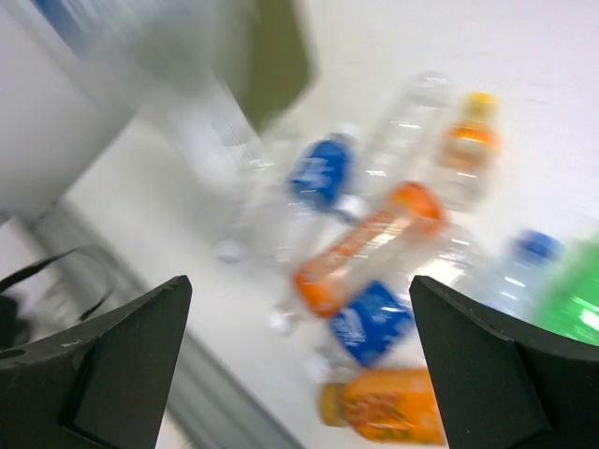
- Suppose the robot is aiming for the orange bottle at x=328, y=280 but is positioned above the green bottle at x=568, y=312 by mistake. To fix this, should it move left or right?
- Left
- Suppose the camera were aimed squarely at the orange bottle at x=328, y=280. Which way, right or left, should it pan to center the green bottle at x=568, y=312?
- Right
